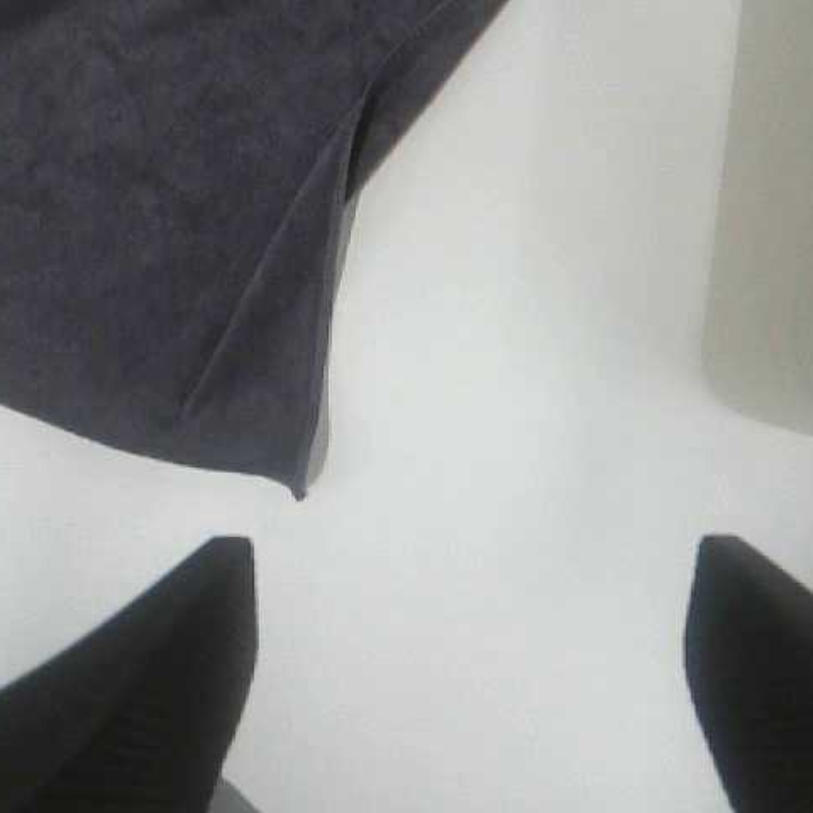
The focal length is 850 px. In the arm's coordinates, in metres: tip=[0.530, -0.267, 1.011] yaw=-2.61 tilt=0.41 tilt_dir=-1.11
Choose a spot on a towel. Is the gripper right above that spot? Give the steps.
Towel: pixel (148, 219)
Going straight down, the gripper lands at: (439, 469)
Offset right in the picture: about -0.132 m
Offset up in the picture: about 0.113 m
Picture right, in the arm's axes = (cos(yaw), sin(yaw)) = (cos(-2.61), sin(-2.61)) = (-0.862, -0.507)
Picture up, in the arm's axes = (-sin(yaw), cos(yaw)) = (0.507, -0.862)
Move = offset right * picture right + offset up * picture up = -0.132 * (-0.862, -0.507) + 0.113 * (0.507, -0.862) = (0.171, -0.030) m
Target = tip + move = (0.530, -0.267) + (0.171, -0.030) = (0.701, -0.297) m
Length of the move = sqrt(0.171^2 + (-0.030)^2) = 0.174 m
Lined up (within 0.02 m)? 0.174 >= 0.02, so no
